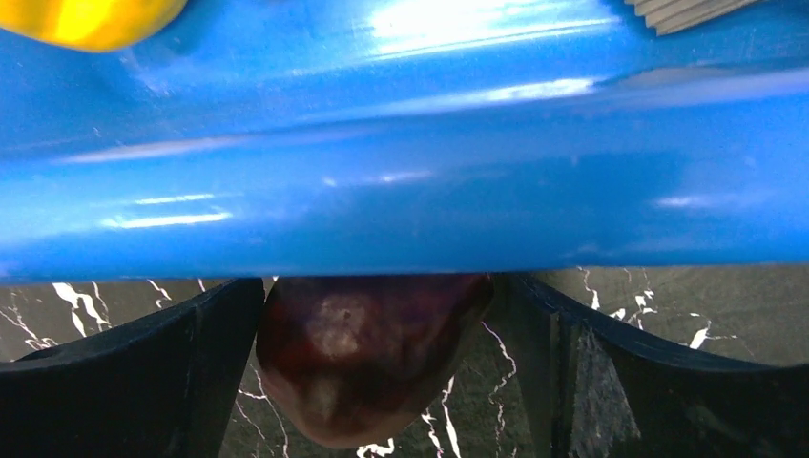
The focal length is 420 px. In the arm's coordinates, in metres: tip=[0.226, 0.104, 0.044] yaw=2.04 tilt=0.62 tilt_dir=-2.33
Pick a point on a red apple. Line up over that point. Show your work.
Red apple: at (367, 358)
Where the gripper would land: (382, 280)
Error right in the picture ≈ 0.005 m (as if seen from straight overhead; perspective puts the point's pixel left of the landing spot)
Error up in the picture ≈ -0.008 m
Picture right, in the arm's axes = (cos(yaw), sin(yaw)) = (cos(2.04), sin(2.04)) = (-0.452, 0.892)
Picture up, in the arm's axes = (-sin(yaw), cos(yaw)) = (-0.892, -0.452)
Move = error right · picture right + error up · picture up = 0.005 · (-0.452, 0.892) + (-0.008) · (-0.892, -0.452) = (0.005, 0.008) m
New position = tip + move = (0.226, 0.104) + (0.005, 0.008) = (0.231, 0.112) m
Distance to move = √(0.005² + 0.008²) = 0.009 m
Lined up to begin with (within 0.02 m)? 0.009 < 0.02, so yes
